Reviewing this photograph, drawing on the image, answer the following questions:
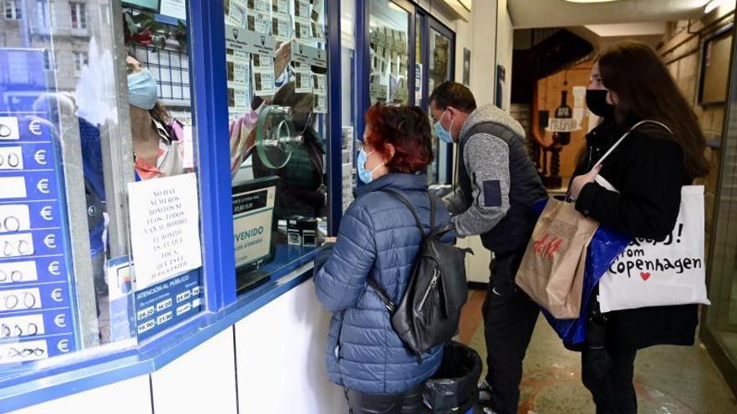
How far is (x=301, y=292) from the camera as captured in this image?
1866 mm

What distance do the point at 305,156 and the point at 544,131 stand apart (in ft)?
30.4

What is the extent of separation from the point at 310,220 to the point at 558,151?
9.07 m

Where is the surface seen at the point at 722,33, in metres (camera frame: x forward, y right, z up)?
(4.62, 3.09, 1.52)

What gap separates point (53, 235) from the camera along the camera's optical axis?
113 centimetres

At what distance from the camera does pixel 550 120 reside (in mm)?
10381

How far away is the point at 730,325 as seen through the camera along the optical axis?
10.8 ft

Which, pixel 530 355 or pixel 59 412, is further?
pixel 530 355

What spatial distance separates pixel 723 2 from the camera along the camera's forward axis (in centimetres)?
449

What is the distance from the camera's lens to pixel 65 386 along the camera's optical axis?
1089 mm

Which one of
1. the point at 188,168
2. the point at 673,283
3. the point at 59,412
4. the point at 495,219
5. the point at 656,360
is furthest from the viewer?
the point at 656,360

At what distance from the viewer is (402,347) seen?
5.30 feet

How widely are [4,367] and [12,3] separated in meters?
0.75

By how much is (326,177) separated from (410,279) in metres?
0.74

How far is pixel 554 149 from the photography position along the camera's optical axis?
10.2 m

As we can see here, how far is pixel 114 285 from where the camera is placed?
3.98 ft

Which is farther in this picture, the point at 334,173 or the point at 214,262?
the point at 334,173

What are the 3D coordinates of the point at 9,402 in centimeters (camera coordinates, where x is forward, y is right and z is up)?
(103, -70, -38)

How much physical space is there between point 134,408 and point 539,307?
1.50 metres

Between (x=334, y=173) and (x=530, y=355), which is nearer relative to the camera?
(x=334, y=173)

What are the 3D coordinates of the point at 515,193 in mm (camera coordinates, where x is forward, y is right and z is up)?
(2197, 611, 58)

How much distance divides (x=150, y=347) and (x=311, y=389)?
0.86 m

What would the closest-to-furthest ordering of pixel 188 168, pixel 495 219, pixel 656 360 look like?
pixel 188 168 < pixel 495 219 < pixel 656 360
